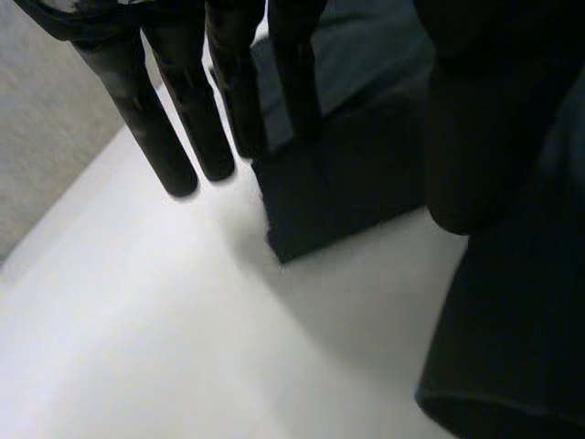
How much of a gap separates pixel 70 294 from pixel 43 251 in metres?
0.178

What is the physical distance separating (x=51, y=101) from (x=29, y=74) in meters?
0.040

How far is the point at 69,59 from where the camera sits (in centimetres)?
49.5

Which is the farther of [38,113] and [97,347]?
[38,113]

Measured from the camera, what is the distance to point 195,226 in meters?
0.241

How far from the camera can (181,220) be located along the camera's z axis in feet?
0.845

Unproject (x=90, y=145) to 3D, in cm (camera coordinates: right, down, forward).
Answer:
(-31.3, -11.8, 55.0)

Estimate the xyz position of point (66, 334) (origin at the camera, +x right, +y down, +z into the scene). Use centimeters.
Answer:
(-17.2, 8.5, 27.0)

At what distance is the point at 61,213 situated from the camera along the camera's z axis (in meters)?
0.492

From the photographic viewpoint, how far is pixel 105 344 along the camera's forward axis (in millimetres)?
228

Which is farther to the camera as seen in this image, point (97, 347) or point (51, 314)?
point (51, 314)

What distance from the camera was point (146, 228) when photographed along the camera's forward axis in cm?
28.7

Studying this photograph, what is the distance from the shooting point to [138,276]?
25.1 cm

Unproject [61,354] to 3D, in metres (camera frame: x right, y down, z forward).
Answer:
(-0.166, 0.094, 0.255)

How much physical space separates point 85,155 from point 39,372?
1.269 feet

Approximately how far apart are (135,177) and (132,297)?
0.175 m

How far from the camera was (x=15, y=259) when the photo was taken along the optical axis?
512 mm

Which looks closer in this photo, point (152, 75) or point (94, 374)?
point (94, 374)

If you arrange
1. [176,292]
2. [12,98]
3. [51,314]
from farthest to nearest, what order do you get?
[12,98] → [51,314] → [176,292]

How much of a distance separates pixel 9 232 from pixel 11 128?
0.161m

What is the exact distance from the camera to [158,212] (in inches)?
11.36

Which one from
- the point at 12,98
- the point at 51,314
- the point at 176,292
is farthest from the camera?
the point at 12,98

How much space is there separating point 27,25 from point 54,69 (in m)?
0.054
